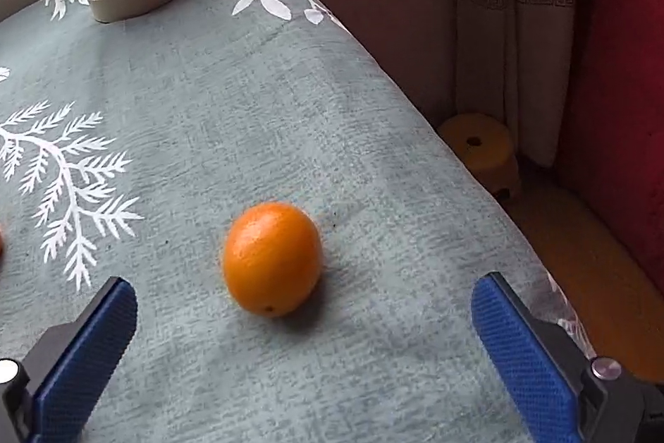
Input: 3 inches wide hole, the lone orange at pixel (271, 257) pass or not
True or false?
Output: True.
